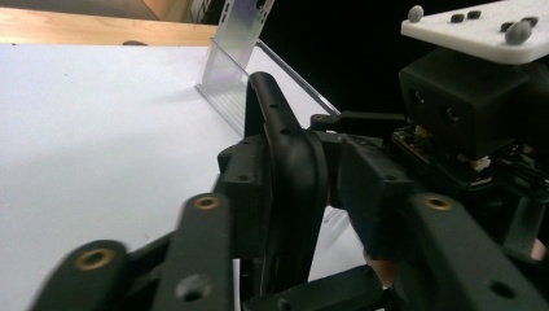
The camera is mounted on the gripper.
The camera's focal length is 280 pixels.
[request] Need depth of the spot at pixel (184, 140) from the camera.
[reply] 308 mm
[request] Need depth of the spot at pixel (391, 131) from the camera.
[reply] 158 mm
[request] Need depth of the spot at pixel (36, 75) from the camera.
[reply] 271 mm
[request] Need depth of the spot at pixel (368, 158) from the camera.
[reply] 89 mm
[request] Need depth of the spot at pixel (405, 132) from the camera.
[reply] 134 mm
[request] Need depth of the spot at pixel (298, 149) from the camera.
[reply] 94 mm
